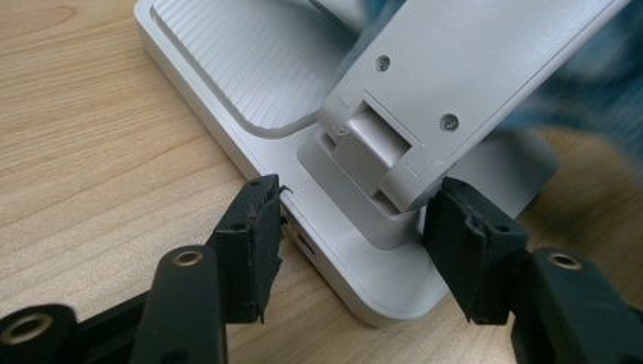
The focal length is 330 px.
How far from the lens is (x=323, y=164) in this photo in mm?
98

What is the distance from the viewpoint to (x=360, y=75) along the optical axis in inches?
3.27

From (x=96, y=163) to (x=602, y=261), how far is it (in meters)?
0.206

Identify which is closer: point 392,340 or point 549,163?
point 392,340

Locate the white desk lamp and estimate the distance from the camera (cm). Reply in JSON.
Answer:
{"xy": [395, 152], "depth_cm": 8.2}

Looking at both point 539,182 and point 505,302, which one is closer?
point 505,302

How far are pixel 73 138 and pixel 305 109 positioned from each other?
88mm

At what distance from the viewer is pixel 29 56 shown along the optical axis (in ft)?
0.451

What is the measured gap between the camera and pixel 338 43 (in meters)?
0.138

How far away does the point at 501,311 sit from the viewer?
0.228ft

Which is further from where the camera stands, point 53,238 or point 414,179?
point 53,238

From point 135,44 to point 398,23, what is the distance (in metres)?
0.131

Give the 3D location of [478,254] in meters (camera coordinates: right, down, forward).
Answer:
(0.033, 0.015, 0.069)

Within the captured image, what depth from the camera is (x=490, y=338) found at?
0.112 m

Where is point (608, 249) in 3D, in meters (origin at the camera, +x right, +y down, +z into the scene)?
(0.125, 0.029, 0.142)

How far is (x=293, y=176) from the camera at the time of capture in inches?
3.95

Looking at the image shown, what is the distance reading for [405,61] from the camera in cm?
7.8
